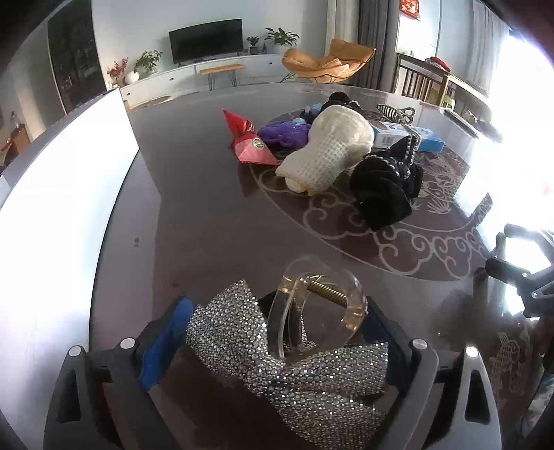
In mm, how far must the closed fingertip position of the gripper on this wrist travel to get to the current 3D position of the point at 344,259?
54

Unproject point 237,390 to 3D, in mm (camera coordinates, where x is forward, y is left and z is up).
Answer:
(93, 18, -82)

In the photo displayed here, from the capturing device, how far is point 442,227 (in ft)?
0.477

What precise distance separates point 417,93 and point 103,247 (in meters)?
2.779

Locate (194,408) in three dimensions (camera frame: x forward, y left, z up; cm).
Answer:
(8.5, 4.3, -9.5)

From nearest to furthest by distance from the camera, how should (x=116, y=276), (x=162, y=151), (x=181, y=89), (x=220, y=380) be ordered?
(x=220, y=380) → (x=116, y=276) → (x=162, y=151) → (x=181, y=89)

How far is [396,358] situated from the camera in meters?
0.064

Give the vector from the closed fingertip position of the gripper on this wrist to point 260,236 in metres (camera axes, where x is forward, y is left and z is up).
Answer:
(0.019, 0.007, 0.036)

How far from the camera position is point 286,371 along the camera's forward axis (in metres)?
0.070

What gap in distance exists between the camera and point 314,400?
0.060 m

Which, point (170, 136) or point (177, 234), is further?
point (170, 136)

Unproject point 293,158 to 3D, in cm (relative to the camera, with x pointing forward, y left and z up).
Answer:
(17.3, -1.9, 6.9)

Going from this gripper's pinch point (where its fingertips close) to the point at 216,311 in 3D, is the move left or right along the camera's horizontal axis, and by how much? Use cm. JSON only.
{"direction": "left", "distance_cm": 2.5}

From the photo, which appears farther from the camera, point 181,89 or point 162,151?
point 181,89

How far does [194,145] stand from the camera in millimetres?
232

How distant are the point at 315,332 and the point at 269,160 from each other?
153 mm

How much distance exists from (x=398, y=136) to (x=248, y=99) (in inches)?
10.50

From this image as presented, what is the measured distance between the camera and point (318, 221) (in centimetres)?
15.7

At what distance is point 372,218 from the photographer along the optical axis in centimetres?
14.3

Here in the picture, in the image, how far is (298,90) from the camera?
35.9cm

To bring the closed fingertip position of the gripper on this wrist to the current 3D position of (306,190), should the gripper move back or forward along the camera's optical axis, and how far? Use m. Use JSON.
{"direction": "forward", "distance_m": 0.049}

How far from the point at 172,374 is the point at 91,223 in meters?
0.145

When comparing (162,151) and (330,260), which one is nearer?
(330,260)

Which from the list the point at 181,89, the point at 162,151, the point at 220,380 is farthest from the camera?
the point at 181,89

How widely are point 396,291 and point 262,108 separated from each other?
314mm

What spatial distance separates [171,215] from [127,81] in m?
2.968

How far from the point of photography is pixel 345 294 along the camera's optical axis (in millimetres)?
102
